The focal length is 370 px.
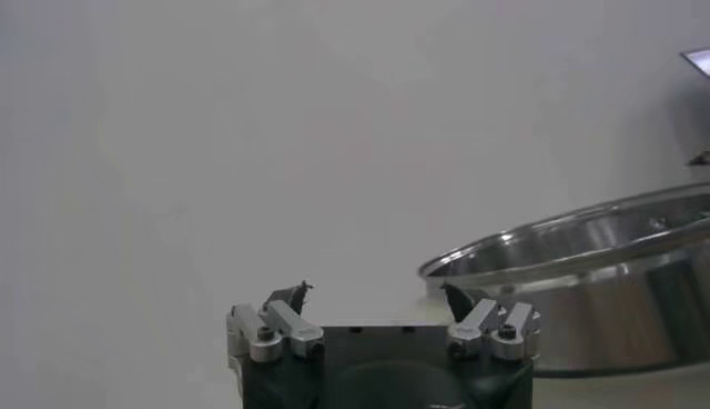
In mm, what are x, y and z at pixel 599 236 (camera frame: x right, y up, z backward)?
(290, -36, -432)

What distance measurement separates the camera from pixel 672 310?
0.200 m

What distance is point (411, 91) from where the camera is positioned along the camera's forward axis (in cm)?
71.2

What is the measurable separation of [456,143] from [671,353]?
563mm

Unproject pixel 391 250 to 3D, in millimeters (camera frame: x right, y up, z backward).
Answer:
(63, -81, -670)

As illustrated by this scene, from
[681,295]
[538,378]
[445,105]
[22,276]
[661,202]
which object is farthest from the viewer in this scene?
[445,105]

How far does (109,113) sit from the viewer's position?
582 millimetres

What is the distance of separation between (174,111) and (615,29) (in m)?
0.992

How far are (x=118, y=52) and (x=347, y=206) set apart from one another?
17.99 inches

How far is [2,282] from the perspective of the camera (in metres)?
0.530

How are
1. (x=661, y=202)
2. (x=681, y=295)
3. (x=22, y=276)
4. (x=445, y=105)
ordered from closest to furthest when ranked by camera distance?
(x=681, y=295) → (x=661, y=202) → (x=22, y=276) → (x=445, y=105)

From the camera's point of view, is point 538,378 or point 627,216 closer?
point 538,378

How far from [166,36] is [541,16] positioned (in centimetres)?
77.6

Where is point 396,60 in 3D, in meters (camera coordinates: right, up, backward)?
(0.078, 0.283, -0.711)

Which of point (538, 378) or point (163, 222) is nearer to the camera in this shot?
point (538, 378)

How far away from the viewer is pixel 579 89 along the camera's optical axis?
0.816m

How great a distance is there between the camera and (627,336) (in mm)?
208

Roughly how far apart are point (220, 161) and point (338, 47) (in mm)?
306

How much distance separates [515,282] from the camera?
236 millimetres

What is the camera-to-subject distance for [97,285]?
0.558 metres

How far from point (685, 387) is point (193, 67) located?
707 millimetres

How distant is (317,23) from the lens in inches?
26.80

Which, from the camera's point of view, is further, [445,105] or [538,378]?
[445,105]
